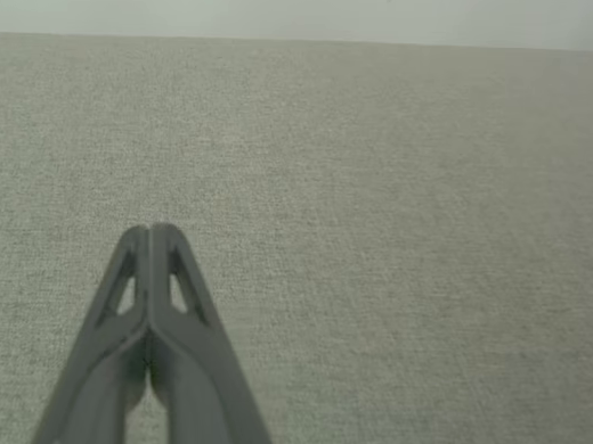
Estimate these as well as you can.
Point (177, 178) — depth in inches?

10.0

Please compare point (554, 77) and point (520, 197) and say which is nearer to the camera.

point (520, 197)

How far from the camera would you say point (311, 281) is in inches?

8.7

